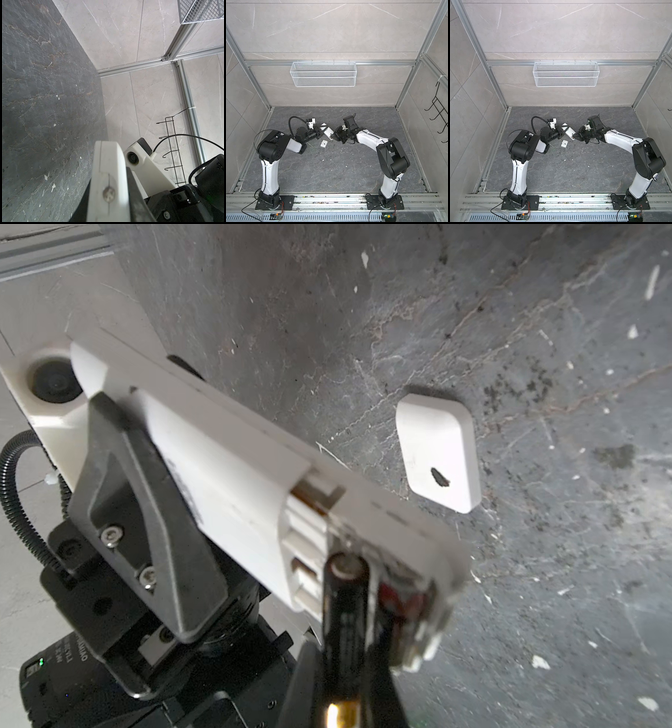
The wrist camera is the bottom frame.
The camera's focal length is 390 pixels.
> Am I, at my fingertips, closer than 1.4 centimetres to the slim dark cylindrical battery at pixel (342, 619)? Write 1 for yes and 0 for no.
0
